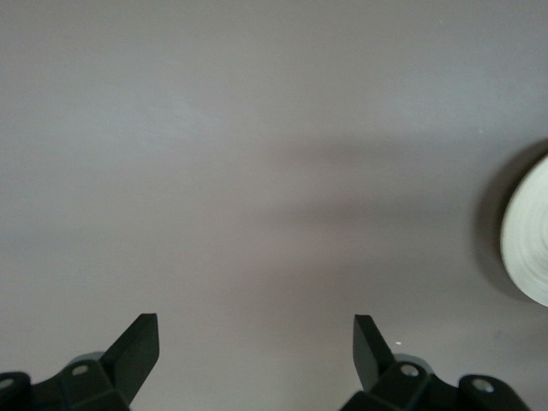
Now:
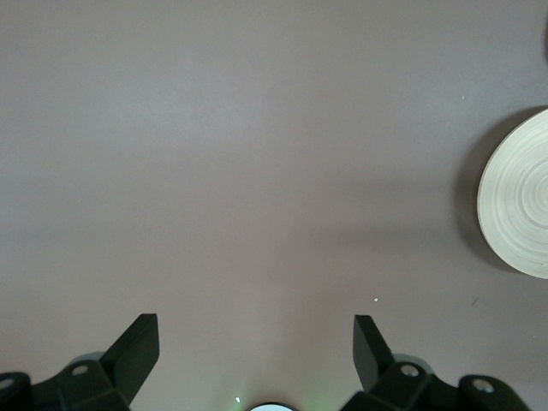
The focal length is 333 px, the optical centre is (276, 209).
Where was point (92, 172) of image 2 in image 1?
[79, 231]
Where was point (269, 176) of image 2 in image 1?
[281, 225]
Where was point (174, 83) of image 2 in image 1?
[168, 128]
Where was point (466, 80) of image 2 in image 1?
[486, 113]
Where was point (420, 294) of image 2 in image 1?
[444, 333]
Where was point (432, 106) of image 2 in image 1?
[452, 142]
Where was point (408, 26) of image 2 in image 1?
[425, 59]
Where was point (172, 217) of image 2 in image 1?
[174, 274]
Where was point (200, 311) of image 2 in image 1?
[211, 371]
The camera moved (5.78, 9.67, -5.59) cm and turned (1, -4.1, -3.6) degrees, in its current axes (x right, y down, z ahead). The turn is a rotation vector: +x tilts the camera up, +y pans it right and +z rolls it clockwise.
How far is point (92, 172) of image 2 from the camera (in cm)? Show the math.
Match in image 1: (79, 231)
Lens distortion: small
Without the rotation = (79, 231) rotated by (-1, 4.1, 3.6) degrees = (109, 225)
Shift in y = 225 - 172 = 53 px
Pixels from centre = 225 - 209 = 16 px
Depth = (focal length * move down - pixels from centre * move ahead) / shift = (333 * 9.67 - 16 * (-5.59)) / 53 = (3220.11 - (-89.44)) / 53 = 3309.55 / 53 = 62.4 cm
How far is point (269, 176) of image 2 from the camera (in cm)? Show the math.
Match in image 1: (281, 225)
Lens distortion: small
Without the rotation = (281, 225) rotated by (-1, 4.1, 3.6) degrees = (304, 232)
Shift in y = 232 - 176 = 56 px
Pixels from centre = 232 - 209 = 23 px
Depth = (focal length * move down - pixels from centre * move ahead) / shift = (333 * 9.67 - 23 * (-5.59)) / 56 = (3220.11 - (-128.57)) / 56 = 3348.68 / 56 = 59.8 cm
